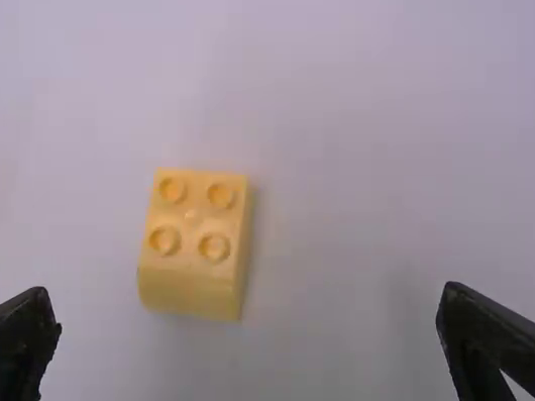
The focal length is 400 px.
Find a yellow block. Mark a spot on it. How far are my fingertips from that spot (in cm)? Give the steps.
Where the fingertips would meet: at (246, 308), depth ≈ 9.5 cm
Yellow block: at (192, 272), depth ≈ 12.2 cm
Forward = object depth - fingertip depth = 12.2 - 9.5 = 2.7 cm
Right of the fingertips ≈ -1.6 cm
Down from the fingertips ≈ -0.1 cm
Total distance = sqrt(forward^2 + right^2 + down^2) = sqrt(2.7^2 + (-1.6)^2 + (-0.1)^2) = 3.1 cm
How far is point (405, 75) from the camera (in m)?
0.147
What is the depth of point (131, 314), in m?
0.141
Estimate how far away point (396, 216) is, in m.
0.135
